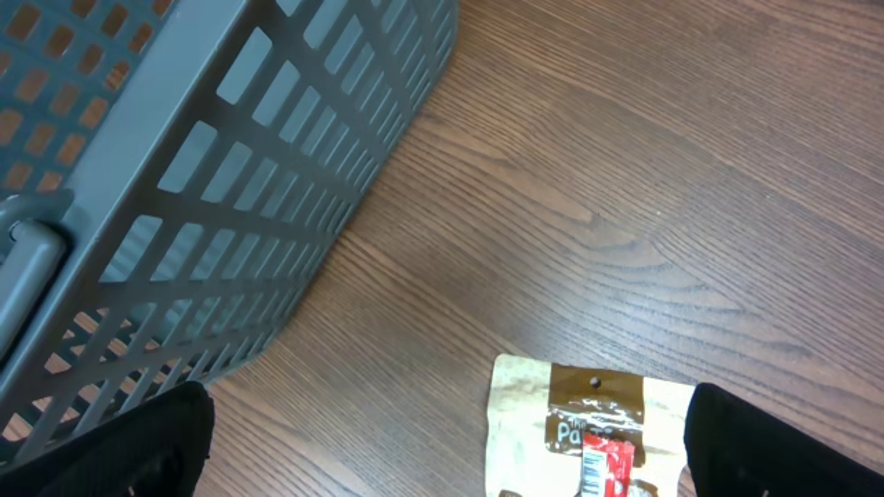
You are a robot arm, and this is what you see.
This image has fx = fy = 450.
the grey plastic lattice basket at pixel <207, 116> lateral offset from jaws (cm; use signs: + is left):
7.5
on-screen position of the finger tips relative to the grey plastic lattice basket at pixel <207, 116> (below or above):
below
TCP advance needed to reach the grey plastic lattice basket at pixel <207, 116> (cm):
7.6
